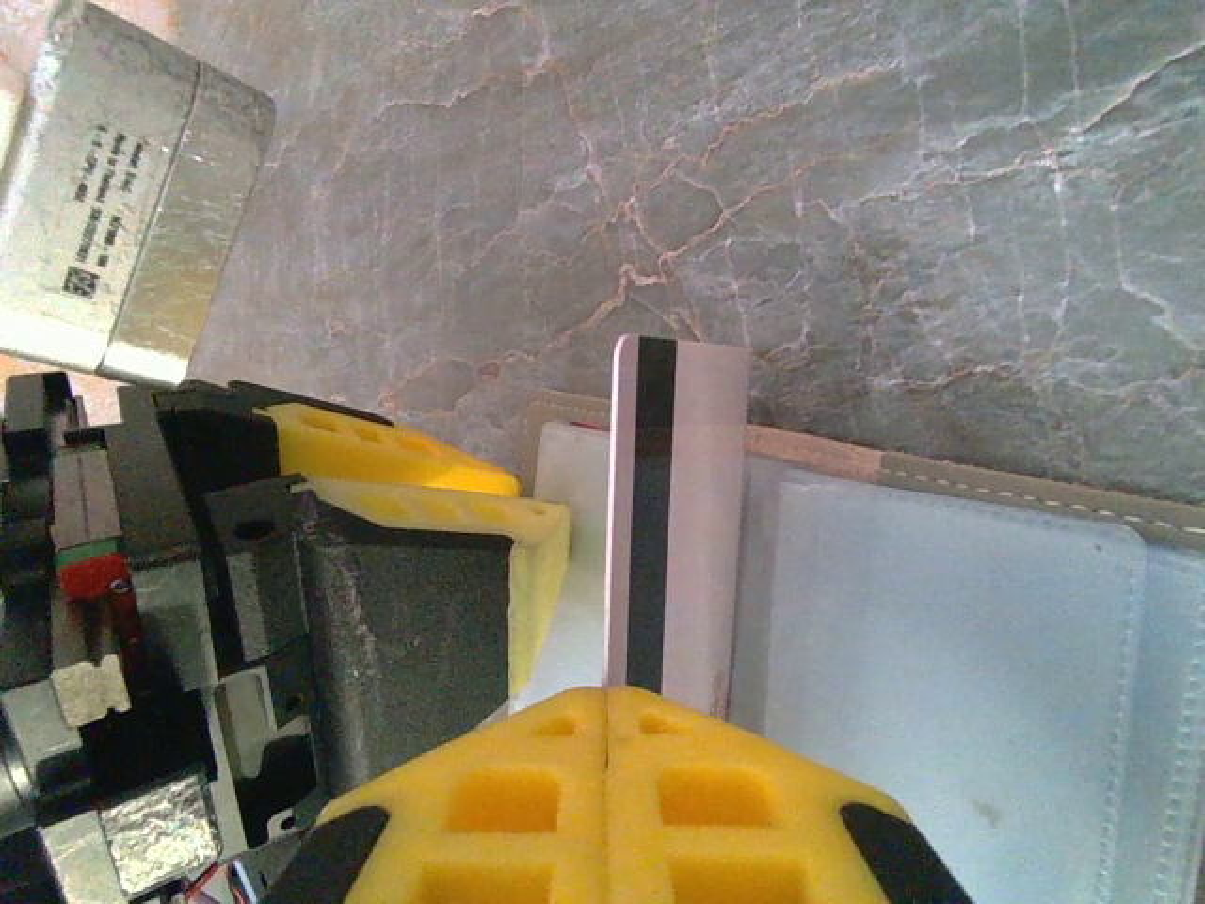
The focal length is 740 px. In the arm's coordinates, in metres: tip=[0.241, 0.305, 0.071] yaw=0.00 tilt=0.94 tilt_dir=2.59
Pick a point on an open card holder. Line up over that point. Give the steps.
Open card holder: pixel (942, 641)
Going straight down, the gripper lands at: (847, 643)
Gap right in the picture ≈ 0.017 m
Gap up in the picture ≈ 0.004 m
Picture right, in the arm's axes = (cos(yaw), sin(yaw)) = (cos(0.00), sin(0.00)) = (1.000, 0.000)
Picture up, in the arm's axes = (-sin(yaw), cos(yaw)) = (0.000, 1.000)
Move = gap right * picture right + gap up * picture up = 0.017 * (1.000, 0.000) + 0.004 * (0.000, 1.000) = (0.017, 0.004) m
Target = tip + move = (0.241, 0.305) + (0.017, 0.004) = (0.258, 0.309) m
Length of the move = sqrt(0.017^2 + 0.004^2) = 0.017 m
Lined up before moving (within 0.02 m)? 0.017 < 0.02, so yes
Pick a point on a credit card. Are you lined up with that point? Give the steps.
Credit card: pixel (678, 490)
Going straight down, the gripper lands at: (847, 643)
Gap right in the picture ≈ -0.013 m
Gap up in the picture ≈ 0.028 m
Picture right, in the arm's axes = (cos(yaw), sin(yaw)) = (cos(0.00), sin(0.00)) = (1.000, 0.000)
Picture up, in the arm's axes = (-sin(yaw), cos(yaw)) = (0.000, 1.000)
Move = gap right * picture right + gap up * picture up = -0.013 * (1.000, 0.000) + 0.028 * (0.000, 1.000) = (-0.013, 0.028) m
Target = tip + move = (0.241, 0.305) + (-0.013, 0.028) = (0.228, 0.333) m
Length of the move = sqrt((-0.013)^2 + 0.028^2) = 0.031 m
Lined up (within 0.02 m)? 0.031 >= 0.02, so no
